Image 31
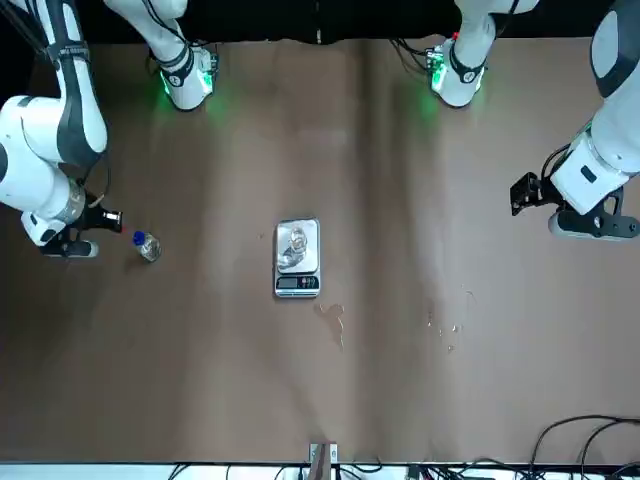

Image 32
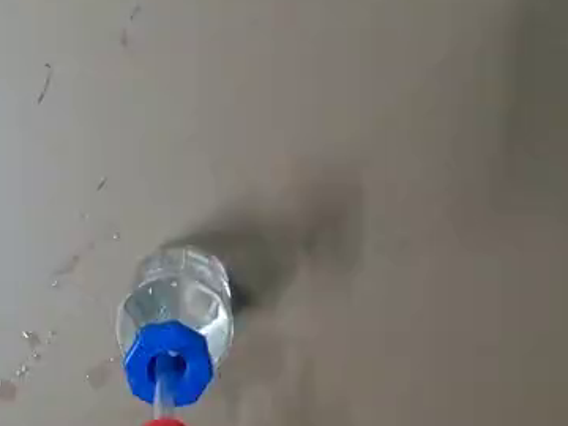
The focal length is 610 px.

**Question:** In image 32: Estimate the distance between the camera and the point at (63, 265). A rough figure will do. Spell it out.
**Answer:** thirty-three centimetres

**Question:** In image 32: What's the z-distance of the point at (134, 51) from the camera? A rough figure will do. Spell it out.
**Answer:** thirty-one centimetres

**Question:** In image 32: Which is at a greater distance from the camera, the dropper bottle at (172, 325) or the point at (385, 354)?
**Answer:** the point at (385, 354)

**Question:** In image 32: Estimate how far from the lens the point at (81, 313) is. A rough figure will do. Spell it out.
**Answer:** thirty-three centimetres

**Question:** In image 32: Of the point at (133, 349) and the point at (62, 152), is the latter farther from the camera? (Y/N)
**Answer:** Y

